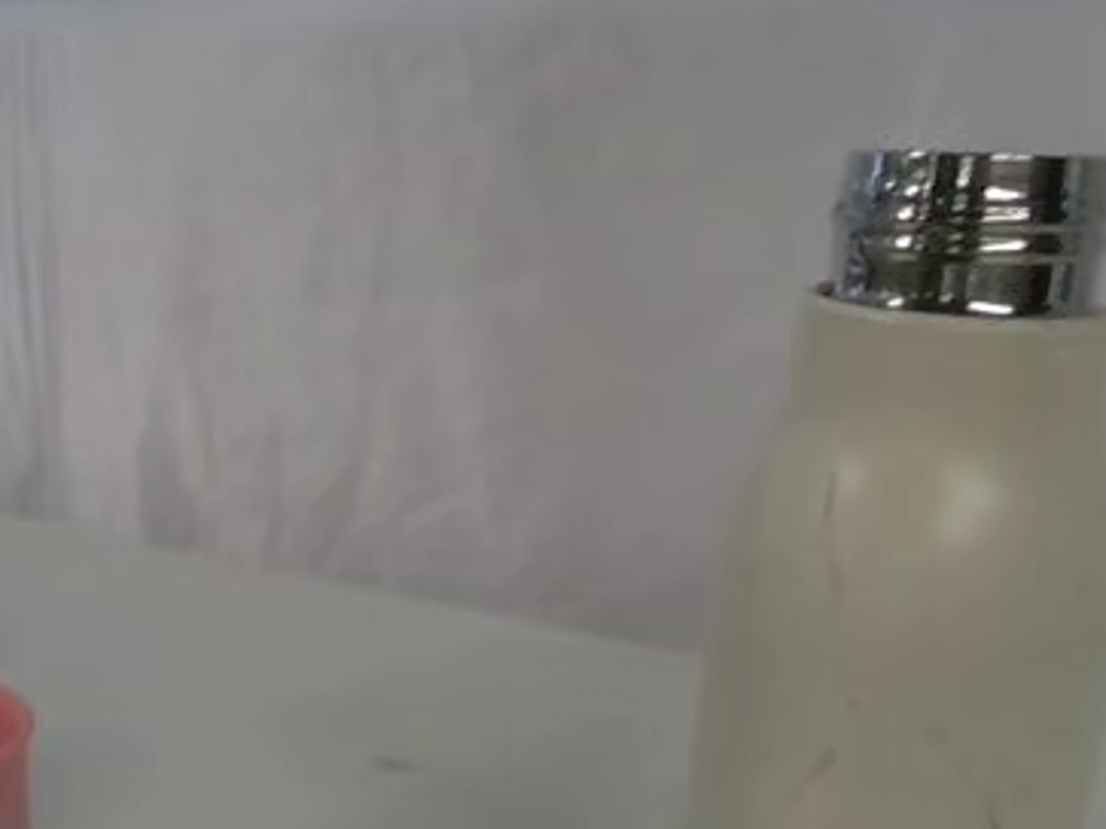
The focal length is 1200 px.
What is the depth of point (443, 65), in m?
0.602
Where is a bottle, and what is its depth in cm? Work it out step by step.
Position in the image: (912, 668)
Edge pixels: (712, 663), (1102, 733)
Apparent size = √((1102 − 712)² + (733 − 663)²) = 396 px
True size ≈ 6.2 cm
Depth = focal length × true size ÷ apparent size = 1200 × 6.2 ÷ 396 = 18.8 cm
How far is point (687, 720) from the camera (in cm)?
50.8
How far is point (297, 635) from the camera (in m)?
0.597
